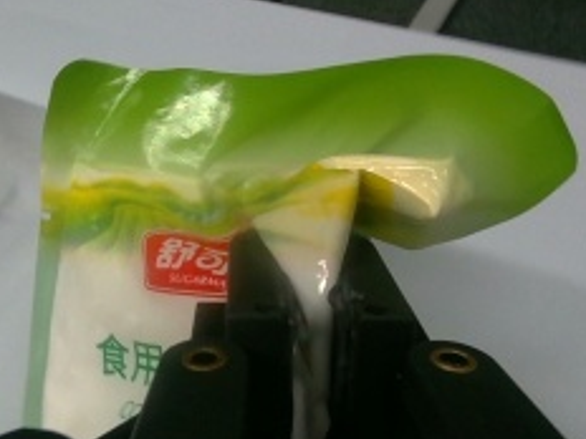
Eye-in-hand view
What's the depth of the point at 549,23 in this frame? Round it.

The camera is 147 cm from the point at 549,23.

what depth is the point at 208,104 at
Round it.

I'd say 15 cm.

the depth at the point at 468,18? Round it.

The camera is 149 cm from the point at 468,18.

